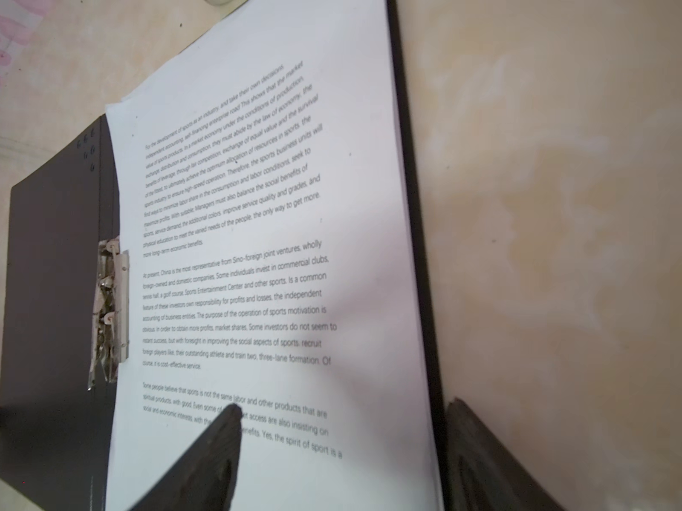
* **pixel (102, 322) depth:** 20.6 cm.
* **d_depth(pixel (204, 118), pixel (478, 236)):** 7.6 cm.
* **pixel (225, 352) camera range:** 14.6 cm.
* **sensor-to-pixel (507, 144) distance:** 9.4 cm.
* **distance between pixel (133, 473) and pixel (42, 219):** 25.8 cm.
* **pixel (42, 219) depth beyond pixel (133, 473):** 11.0 cm.
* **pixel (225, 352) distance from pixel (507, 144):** 14.8 cm.
